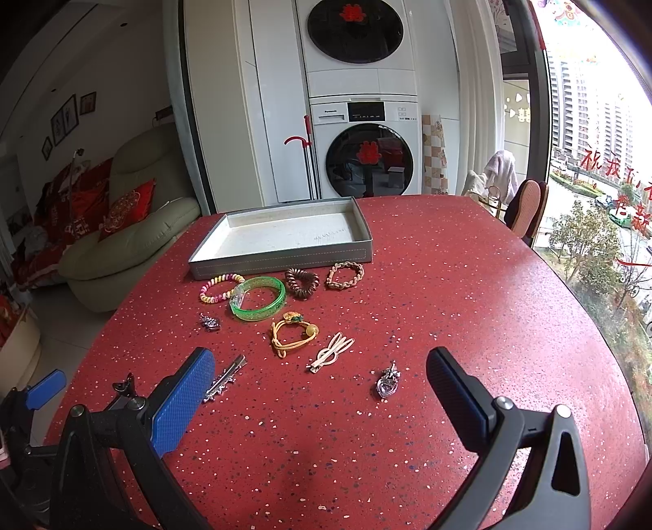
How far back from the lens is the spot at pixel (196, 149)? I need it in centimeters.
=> Approximately 100.3 cm.
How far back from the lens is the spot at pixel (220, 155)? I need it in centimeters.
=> Approximately 101.2 cm.
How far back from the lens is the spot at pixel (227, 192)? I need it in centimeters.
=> Approximately 112.7 cm.
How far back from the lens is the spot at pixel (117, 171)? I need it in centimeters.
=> Approximately 127.1 cm.
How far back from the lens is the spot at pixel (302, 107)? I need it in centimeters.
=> Approximately 112.2 cm.
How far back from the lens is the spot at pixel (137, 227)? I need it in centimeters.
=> Approximately 94.3 cm.
